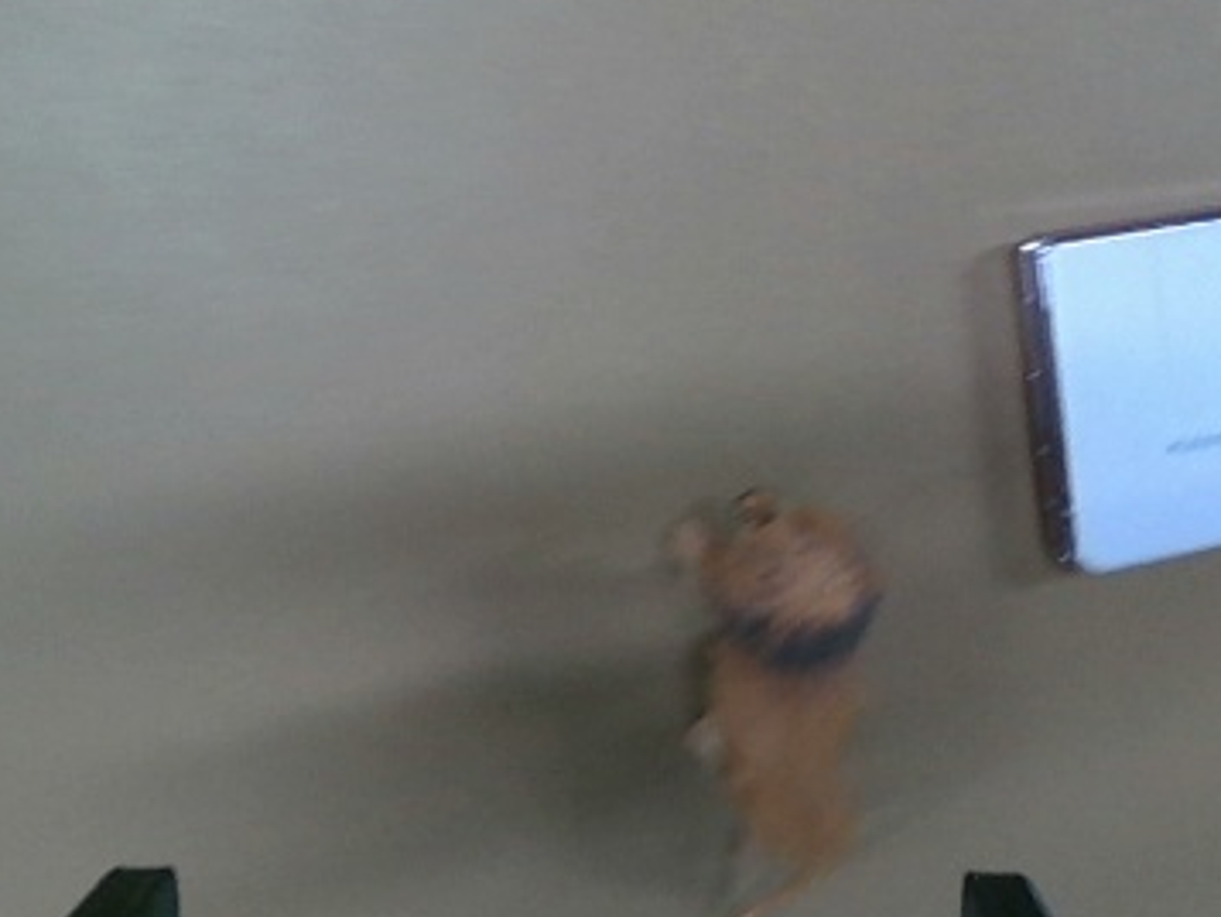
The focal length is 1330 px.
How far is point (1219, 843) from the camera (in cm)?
36.5
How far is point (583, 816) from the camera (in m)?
0.327
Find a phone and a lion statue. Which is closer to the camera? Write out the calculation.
Phone: pixel (1167, 391), depth ≈ 33.2 cm
Lion statue: pixel (784, 699), depth ≈ 29.3 cm
Comparison: 29.3 < 33.2
Closer: lion statue
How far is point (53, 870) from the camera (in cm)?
30.3
